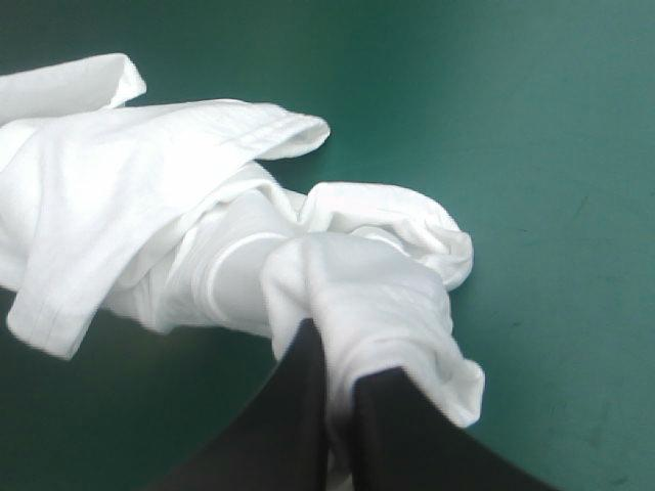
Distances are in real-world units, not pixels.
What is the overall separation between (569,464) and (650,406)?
0.054 meters

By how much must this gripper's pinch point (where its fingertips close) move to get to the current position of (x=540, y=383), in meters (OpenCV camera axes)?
(0.122, 0.061, 0.171)

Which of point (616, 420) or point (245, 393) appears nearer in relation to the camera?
point (616, 420)

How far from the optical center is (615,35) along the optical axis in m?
0.329

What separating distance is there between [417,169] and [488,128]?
0.175ft

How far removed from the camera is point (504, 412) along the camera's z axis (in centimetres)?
29.5

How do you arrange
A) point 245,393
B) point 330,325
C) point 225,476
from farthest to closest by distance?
point 245,393 > point 330,325 > point 225,476

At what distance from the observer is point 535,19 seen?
1.135ft

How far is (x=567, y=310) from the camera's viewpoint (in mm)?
299

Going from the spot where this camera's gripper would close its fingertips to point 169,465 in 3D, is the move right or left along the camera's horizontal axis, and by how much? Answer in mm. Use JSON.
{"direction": "left", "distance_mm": 107}

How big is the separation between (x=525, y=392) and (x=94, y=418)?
0.964ft

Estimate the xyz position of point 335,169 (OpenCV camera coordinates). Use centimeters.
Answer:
(0.6, -3.7, 35.8)

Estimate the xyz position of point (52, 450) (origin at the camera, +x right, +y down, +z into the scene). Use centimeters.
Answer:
(-19.9, 16.6, 37.0)

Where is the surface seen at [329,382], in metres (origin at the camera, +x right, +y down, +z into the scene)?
(0.000, 0.030, 0.095)

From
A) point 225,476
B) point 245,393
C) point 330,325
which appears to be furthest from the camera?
point 245,393

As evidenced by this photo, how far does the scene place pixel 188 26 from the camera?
16.69 inches

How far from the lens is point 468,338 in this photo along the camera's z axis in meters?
0.309

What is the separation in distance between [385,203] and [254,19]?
0.202 m

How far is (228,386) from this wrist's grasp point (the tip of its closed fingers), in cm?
24.2

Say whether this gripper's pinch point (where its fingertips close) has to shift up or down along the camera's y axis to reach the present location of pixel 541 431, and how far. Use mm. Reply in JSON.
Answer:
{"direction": "down", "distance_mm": 86}

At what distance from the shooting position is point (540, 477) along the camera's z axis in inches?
11.15

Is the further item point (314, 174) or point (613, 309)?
point (314, 174)

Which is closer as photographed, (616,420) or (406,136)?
(616,420)

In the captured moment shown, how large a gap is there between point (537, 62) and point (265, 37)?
203mm

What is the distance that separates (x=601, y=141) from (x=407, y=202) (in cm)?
12.5

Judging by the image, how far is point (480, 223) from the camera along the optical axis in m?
0.323

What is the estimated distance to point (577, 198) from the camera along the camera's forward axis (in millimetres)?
312
